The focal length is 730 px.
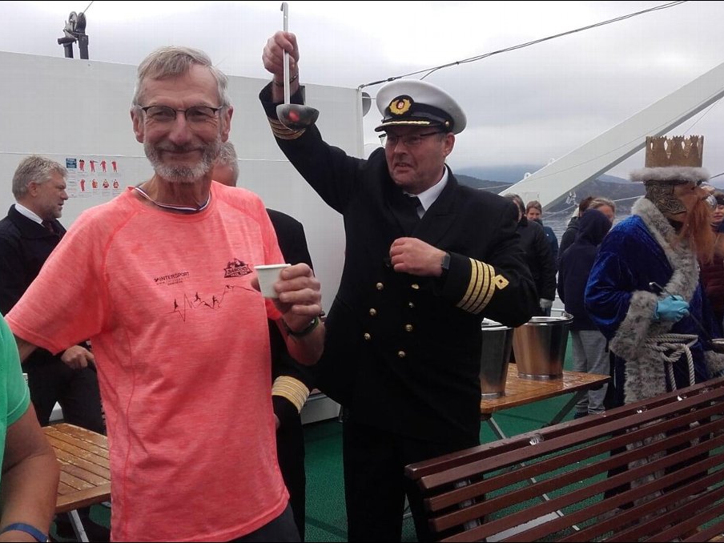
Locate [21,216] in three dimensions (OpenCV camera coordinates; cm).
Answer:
(-167, -27, 355)

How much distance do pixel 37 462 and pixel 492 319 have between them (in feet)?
4.27

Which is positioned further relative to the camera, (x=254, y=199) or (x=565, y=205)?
(x=565, y=205)

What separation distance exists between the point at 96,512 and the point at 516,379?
250 cm

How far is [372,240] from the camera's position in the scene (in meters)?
2.30

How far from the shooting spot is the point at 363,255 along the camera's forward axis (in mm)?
2307

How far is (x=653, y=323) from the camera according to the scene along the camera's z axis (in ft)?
10.7

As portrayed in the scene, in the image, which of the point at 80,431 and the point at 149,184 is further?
the point at 80,431

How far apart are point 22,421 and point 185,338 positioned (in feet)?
1.18

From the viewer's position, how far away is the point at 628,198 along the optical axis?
6.36 meters

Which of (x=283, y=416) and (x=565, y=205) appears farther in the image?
(x=565, y=205)

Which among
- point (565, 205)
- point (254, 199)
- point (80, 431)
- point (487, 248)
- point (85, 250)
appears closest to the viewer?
point (85, 250)

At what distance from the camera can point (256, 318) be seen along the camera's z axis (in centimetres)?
152

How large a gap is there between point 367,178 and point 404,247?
1.42 feet

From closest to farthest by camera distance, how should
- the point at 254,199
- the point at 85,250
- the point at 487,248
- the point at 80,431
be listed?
the point at 85,250 < the point at 254,199 < the point at 487,248 < the point at 80,431

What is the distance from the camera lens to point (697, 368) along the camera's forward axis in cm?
325

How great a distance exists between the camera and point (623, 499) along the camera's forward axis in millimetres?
2231

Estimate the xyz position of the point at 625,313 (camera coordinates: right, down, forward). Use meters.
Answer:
(1.16, 0.19, 3.25)

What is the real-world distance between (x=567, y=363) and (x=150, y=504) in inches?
307

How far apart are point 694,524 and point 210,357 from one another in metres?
1.84

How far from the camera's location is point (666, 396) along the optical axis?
2757 mm

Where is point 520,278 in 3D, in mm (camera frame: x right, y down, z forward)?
(474, 20, 2209)

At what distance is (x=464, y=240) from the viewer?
2.26 meters
